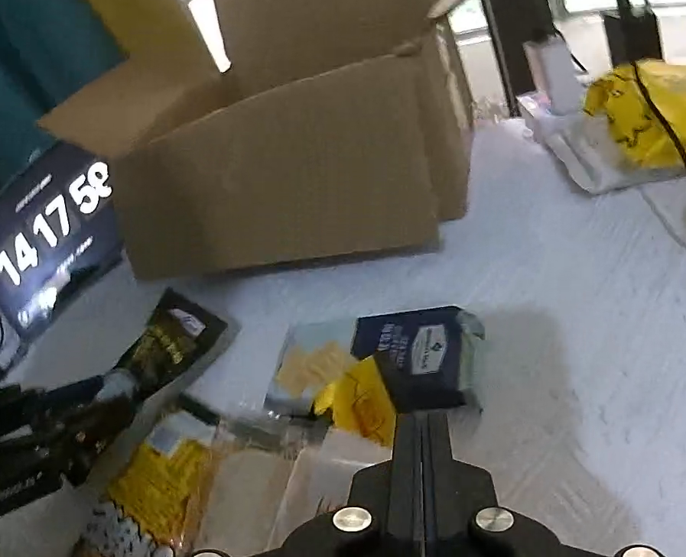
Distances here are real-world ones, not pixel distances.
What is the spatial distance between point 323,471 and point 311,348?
107mm

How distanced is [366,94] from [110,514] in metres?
0.284

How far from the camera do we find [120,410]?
238 mm

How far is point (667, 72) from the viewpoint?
0.761 feet

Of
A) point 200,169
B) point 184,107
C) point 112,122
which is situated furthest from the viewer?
point 184,107

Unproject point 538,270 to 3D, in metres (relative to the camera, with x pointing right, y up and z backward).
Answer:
(0.111, 0.006, -0.254)

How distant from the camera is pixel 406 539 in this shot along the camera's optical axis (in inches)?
2.90

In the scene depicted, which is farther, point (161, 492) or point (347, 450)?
point (161, 492)

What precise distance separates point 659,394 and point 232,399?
0.772 ft

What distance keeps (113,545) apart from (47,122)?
37.3 cm

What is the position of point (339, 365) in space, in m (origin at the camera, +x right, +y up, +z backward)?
(-0.002, -0.044, -0.240)

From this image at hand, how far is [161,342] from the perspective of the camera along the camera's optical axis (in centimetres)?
28.0

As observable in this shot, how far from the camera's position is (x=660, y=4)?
4.477ft

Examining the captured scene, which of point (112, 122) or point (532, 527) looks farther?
point (112, 122)

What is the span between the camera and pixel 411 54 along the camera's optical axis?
25.1cm

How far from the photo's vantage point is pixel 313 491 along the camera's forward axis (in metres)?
0.153

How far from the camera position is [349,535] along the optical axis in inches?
2.85

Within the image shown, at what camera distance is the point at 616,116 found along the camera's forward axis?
0.777 ft

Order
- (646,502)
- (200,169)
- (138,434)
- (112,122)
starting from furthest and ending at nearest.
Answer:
(112,122) > (200,169) > (138,434) > (646,502)

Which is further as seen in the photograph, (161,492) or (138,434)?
(138,434)

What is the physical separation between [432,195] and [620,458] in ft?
0.578

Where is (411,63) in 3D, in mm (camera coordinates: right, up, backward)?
(36, 124, -251)

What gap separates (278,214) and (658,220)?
0.243 metres
